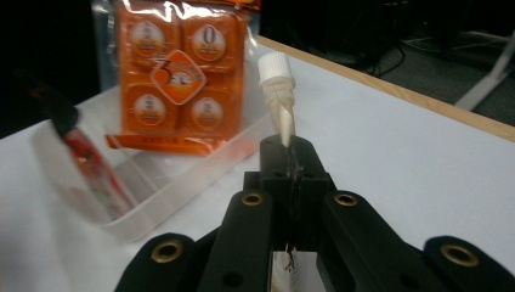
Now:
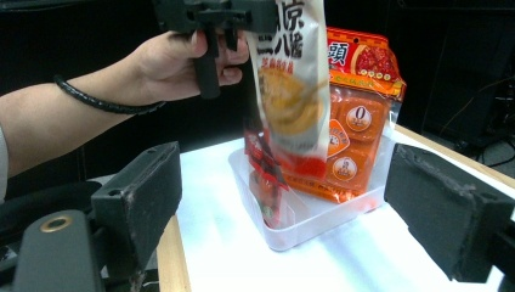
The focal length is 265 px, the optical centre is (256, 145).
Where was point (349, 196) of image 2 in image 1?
[222, 144]
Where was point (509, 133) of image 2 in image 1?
[398, 38]
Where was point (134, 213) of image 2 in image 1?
on the gripper
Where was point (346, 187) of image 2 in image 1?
[216, 135]
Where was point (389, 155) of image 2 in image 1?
[257, 84]
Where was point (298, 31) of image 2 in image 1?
out of view
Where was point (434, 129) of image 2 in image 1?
[335, 45]
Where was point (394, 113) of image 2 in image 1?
[253, 29]
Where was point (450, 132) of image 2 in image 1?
[349, 45]
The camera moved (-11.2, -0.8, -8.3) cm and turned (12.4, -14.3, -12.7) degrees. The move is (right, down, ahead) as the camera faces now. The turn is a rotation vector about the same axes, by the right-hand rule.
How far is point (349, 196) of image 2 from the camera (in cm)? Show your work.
In image 1: (222, 144)
Lens distortion: small
Without the rotation = (222, 144) rotated by (-12.4, 14.3, 12.7) degrees = (283, 202)
Parallax in x = 283 - 349 = -66 px
Pixels from centre = 283 - 256 = 27 px
Depth = (focal length * move right - pixels from centre * move ahead) / parallax = (265 * (-11.2) - 27 * (-8.3)) / (-66) = (-2968 - (-224.1)) / (-66) = -2743.9 / (-66) = 41.6 cm
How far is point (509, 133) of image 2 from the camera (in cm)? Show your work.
In image 1: (398, 38)
Lens distortion: small
Without the rotation = (398, 38) rotated by (-12.4, 14.3, 12.7) degrees = (505, 131)
Parallax in x = 505 - 509 = -4 px, too small to triangulate
Depth by eye ≈ 152.8 cm
